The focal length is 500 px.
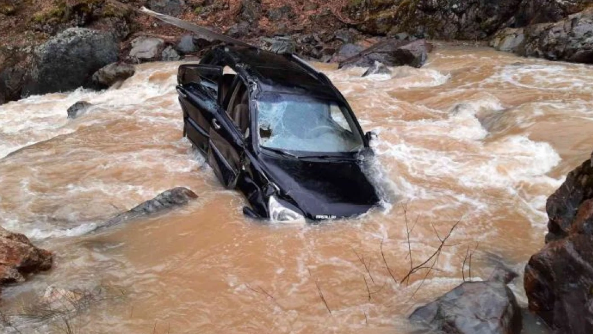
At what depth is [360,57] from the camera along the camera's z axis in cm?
1408

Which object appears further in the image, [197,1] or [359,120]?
[197,1]

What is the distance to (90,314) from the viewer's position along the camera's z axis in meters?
3.86

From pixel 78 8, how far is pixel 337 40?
8.56 metres

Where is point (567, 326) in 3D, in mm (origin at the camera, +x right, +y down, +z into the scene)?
(1686, 994, 3116)

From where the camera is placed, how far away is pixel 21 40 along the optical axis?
1545 cm

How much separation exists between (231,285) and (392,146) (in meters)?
4.23

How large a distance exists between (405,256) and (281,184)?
57.6 inches

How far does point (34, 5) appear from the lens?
1693cm

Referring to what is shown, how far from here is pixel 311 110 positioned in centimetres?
614

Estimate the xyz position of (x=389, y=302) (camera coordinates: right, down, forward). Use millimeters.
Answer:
(756, 1097, 4061)

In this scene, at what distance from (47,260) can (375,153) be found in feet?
14.2

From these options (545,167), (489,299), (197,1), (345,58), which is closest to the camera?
(489,299)

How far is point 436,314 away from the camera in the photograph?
364 centimetres

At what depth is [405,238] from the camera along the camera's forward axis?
5.14m

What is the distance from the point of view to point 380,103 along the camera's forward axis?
33.1 feet

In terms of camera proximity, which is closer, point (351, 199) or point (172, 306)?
point (172, 306)

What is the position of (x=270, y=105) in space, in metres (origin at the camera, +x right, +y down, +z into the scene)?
(-0.31, -0.75, 6.05)

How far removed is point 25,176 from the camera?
7147 mm

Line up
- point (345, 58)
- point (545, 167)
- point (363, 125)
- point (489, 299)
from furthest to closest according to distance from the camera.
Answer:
point (345, 58)
point (363, 125)
point (545, 167)
point (489, 299)

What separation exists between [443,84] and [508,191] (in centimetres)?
545

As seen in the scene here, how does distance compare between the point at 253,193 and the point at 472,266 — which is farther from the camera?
the point at 253,193

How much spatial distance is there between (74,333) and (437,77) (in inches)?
405
